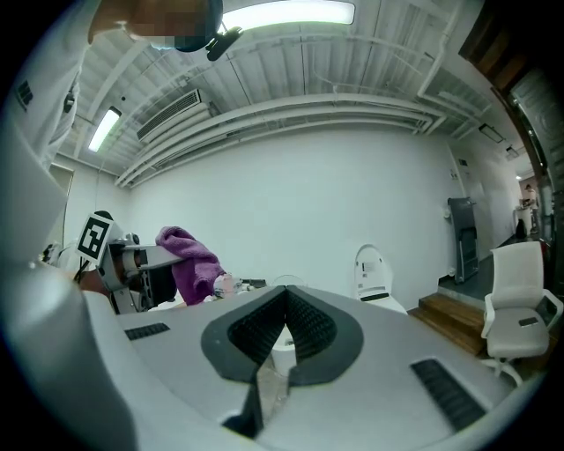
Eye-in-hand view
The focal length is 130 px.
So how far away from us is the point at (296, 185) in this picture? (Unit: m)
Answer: 1.498
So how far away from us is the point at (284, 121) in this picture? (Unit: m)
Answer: 1.465
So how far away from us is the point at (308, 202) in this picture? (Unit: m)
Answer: 1.456
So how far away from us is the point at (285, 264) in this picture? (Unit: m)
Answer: 1.417
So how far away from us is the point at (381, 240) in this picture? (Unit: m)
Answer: 1.285
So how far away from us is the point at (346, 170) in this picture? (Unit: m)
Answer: 1.428
